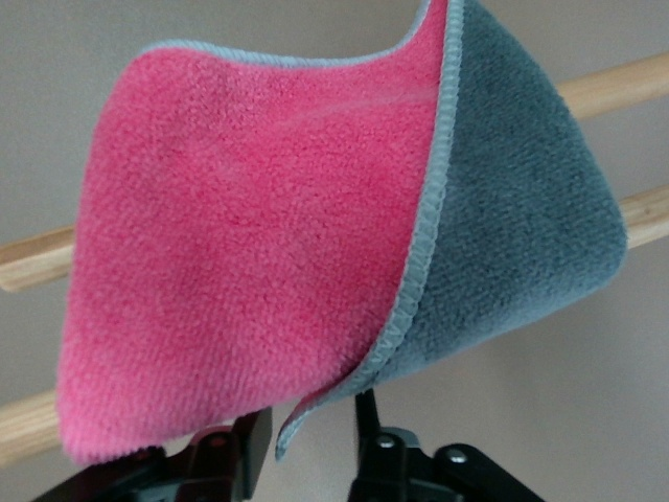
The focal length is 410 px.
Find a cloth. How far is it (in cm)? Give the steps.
Position in the image: (262, 241)
Opposite edges: (72, 276), (608, 187)
Apparent size = √((608 - 72)² + (276 - 187)²) = 543 px
Real size ≈ 13.5 cm
Distance = focal length · real size / apparent size = 410 · 13.5 / 543 = 10.2 cm
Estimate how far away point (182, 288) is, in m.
0.10
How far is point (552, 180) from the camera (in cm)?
10.7
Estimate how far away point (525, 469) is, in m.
0.27
